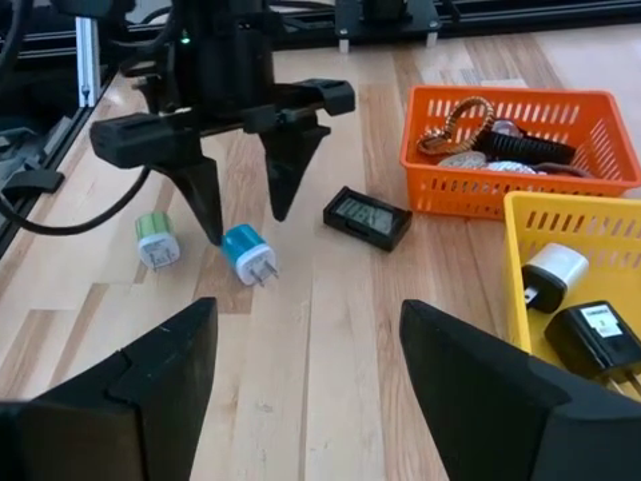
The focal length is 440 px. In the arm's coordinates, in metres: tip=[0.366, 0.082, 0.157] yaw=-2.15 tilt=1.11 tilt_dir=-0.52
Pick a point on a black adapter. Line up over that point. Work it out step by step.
Black adapter: pixel (598, 348)
Where the gripper would land: below the image
Error right in the image ≈ 0.151 m
Error up in the image ≈ 0.056 m
Image right, in the arm's axes = (cos(yaw), sin(yaw)) = (cos(-2.15), sin(-2.15)) = (-0.547, -0.837)
Image up, in the arm's axes = (-sin(yaw), cos(yaw)) = (0.837, -0.547)
Move = error right × image right + error up × image up = 0.151 × (-0.547, -0.837) + 0.056 × (0.837, -0.547) = (-0.036, -0.157) m
Goal = tip + move = (0.366, 0.082) + (-0.036, -0.157) = (0.330, -0.075) m
Distance to move = √((-0.036)² + (-0.157)²) = 0.161 m
Lined up before the move (within 0.02 m)? 0.161 ≥ 0.02, so no
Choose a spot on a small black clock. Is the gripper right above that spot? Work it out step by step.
Small black clock: pixel (373, 221)
Where the gripper would land: below the image
Error right in the image ≈ 0.052 m
Error up in the image ≈ 0.184 m
Image right, in the arm's axes = (cos(yaw), sin(yaw)) = (cos(-2.15), sin(-2.15)) = (-0.547, -0.837)
Image up, in the arm's axes = (-sin(yaw), cos(yaw)) = (0.837, -0.547)
Move = error right × image right + error up × image up = 0.052 × (-0.547, -0.837) + 0.184 × (0.837, -0.547) = (0.126, -0.144) m
Goal = tip + move = (0.366, 0.082) + (0.126, -0.144) = (0.492, -0.062) m
Distance to move = √(0.126² + (-0.144)²) = 0.191 m
Lined up (within 0.02 m)? 0.191 ≥ 0.02, so no
